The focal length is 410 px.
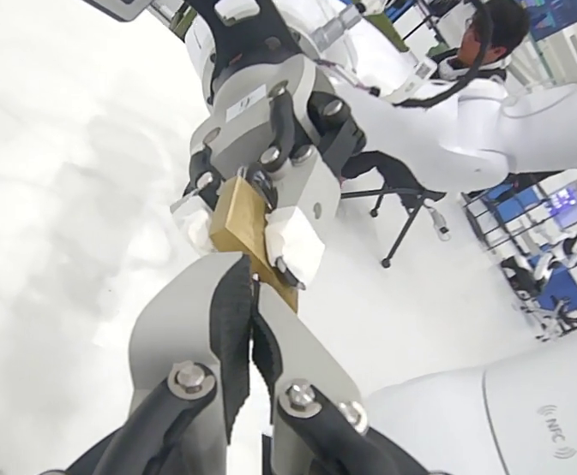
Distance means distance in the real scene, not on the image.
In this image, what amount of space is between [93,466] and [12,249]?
8.61 inches

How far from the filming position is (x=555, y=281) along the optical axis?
5.028 metres

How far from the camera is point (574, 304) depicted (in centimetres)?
484.8

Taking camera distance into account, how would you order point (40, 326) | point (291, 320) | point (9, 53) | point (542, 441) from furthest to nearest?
point (9, 53), point (542, 441), point (40, 326), point (291, 320)

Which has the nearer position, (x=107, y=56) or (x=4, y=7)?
(x=4, y=7)

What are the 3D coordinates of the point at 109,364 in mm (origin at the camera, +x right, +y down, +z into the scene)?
(-113, 79, 244)

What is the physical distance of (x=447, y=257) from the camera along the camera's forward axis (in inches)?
158.15

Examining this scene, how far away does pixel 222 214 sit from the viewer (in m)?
0.132

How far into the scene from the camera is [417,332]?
246.5cm

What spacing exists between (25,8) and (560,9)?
6.036 meters

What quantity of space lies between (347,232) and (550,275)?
3891mm

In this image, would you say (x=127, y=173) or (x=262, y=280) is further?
(x=127, y=173)

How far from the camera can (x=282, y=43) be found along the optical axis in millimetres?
235

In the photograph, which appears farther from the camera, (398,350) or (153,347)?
(398,350)

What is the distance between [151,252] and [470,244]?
212.07 inches

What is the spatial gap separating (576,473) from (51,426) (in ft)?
1.066

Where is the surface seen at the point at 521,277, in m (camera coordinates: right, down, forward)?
(2.867, 0.495, 5.160)

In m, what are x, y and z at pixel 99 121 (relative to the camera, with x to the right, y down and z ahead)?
(-0.171, -0.106, 0.370)

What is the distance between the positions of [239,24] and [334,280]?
1.821m

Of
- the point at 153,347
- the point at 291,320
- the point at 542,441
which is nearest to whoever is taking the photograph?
the point at 153,347

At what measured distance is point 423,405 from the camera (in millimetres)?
349

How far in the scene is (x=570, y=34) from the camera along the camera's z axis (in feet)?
16.857

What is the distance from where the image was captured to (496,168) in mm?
489
